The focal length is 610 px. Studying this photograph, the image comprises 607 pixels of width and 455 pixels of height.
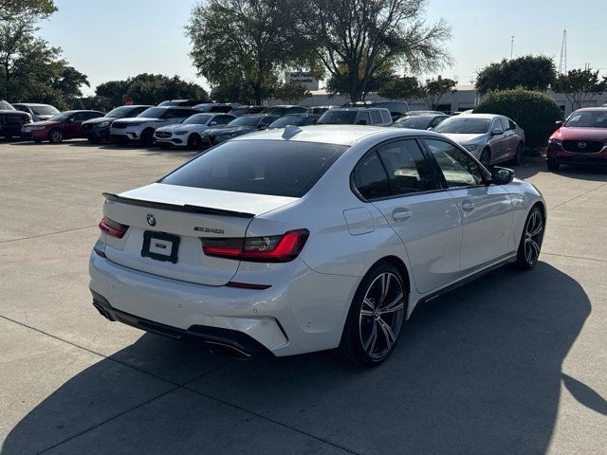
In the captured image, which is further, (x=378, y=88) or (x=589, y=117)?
(x=378, y=88)

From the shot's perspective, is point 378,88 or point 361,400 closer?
point 361,400

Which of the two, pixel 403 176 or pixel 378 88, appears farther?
pixel 378 88

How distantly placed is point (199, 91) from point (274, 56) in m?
29.5

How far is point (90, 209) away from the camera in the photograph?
32.4 feet

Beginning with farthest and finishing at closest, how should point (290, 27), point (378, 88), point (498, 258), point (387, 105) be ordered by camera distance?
1. point (378, 88)
2. point (290, 27)
3. point (387, 105)
4. point (498, 258)

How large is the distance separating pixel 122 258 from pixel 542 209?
4674mm

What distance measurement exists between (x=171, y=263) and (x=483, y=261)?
300cm

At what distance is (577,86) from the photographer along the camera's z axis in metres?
42.7

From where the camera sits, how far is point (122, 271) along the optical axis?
153 inches

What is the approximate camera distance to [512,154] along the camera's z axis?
17.2 m

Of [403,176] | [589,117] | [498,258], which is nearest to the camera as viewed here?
[403,176]

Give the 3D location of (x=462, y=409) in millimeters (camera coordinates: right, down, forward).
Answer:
(935, 1069, 3590)

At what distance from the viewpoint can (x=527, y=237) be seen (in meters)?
6.38

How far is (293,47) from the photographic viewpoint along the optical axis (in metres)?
34.6

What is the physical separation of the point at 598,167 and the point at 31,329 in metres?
16.3

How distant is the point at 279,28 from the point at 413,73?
28.1 ft

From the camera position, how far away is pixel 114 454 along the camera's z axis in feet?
10.2

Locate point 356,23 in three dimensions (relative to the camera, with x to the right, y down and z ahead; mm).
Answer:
(2947, -11442, 34156)

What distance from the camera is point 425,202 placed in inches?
183

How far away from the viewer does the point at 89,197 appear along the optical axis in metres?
11.2

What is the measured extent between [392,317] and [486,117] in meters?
13.0

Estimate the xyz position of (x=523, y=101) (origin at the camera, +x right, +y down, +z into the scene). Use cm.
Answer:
(711, -407, 1977)
